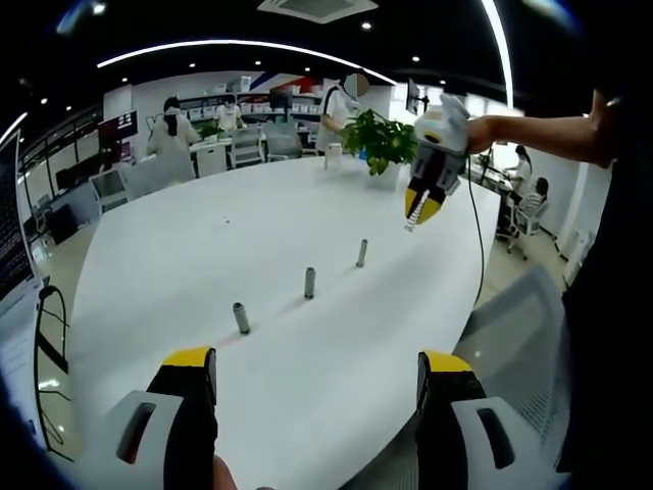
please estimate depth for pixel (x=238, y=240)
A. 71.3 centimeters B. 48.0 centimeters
B
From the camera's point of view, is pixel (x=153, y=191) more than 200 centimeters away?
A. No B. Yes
A
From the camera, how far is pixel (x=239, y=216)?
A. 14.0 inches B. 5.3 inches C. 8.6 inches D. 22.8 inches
D
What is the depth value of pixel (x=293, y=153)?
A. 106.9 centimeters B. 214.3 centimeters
B
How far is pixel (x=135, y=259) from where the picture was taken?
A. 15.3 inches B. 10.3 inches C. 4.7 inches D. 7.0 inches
A
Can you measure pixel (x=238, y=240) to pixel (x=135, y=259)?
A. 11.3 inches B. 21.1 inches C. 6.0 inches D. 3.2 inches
A
